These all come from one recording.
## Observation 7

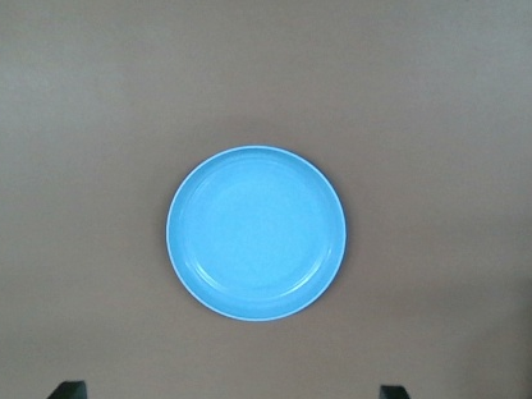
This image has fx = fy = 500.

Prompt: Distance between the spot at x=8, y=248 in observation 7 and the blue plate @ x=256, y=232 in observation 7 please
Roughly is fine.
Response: ~0.29 m

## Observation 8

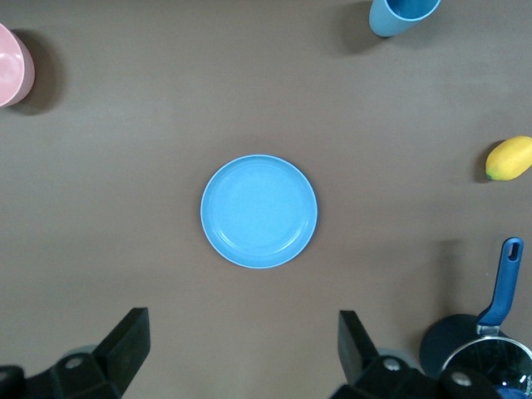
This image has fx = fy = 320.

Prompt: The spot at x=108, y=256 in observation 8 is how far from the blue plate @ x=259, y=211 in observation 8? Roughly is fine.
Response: ~0.29 m

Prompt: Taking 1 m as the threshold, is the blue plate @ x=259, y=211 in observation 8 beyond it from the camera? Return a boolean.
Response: false

